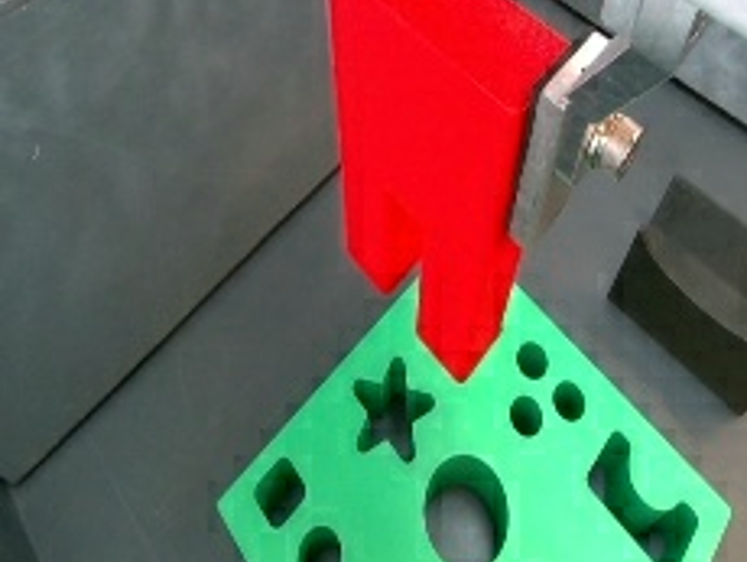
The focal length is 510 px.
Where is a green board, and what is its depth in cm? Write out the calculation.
Position in the image: (326, 505)
Endpoints: (251, 461), (686, 461)
Size in the image = 686 - 251 = 435 px
True size: about 28.2 cm
Distance from the camera = focal length * true size / size in the image = 510 * 28.2 / 435 = 33.1 cm
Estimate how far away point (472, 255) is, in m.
0.148
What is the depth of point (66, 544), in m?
0.349
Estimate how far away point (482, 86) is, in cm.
11.6
